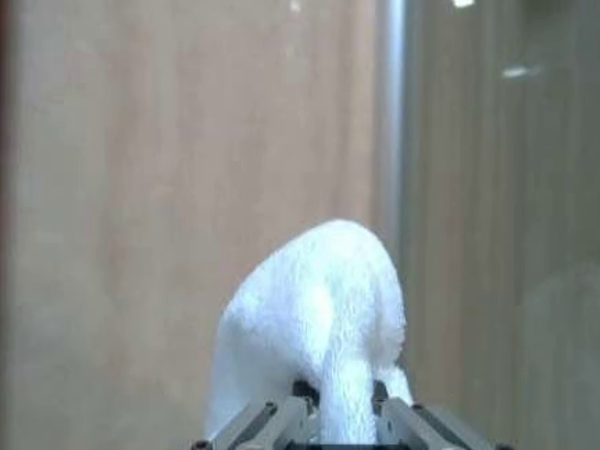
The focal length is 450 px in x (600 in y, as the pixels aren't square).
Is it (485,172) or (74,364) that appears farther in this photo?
(485,172)

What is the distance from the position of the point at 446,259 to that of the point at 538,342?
0.145 meters

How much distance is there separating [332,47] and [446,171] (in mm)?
212

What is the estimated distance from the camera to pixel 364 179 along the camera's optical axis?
66.8 cm

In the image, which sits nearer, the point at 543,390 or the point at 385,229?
the point at 543,390

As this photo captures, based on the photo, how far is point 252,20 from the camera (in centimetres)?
50.8

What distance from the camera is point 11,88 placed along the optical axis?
0.336 meters

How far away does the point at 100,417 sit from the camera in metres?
0.377

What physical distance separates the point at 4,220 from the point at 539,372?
1.888 ft

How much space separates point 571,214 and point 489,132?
135 mm

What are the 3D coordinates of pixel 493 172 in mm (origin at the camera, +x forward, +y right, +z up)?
(609, 265, 54)

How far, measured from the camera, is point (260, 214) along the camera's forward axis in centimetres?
51.4

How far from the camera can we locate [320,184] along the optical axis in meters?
0.593

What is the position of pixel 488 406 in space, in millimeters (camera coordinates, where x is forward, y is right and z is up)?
(584, 250, -180)

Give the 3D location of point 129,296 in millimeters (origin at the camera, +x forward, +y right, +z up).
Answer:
(398, -149, -47)

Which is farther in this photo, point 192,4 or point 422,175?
point 422,175

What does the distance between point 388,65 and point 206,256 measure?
393 millimetres

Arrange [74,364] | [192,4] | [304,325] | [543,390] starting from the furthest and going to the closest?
[543,390] > [192,4] > [74,364] > [304,325]

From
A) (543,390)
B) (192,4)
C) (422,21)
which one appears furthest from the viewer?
(422,21)

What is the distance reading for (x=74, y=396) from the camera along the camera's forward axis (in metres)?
0.363

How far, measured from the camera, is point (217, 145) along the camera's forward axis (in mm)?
471

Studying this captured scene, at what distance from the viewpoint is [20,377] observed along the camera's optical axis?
33.6 centimetres

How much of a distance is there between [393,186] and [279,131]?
0.721 ft
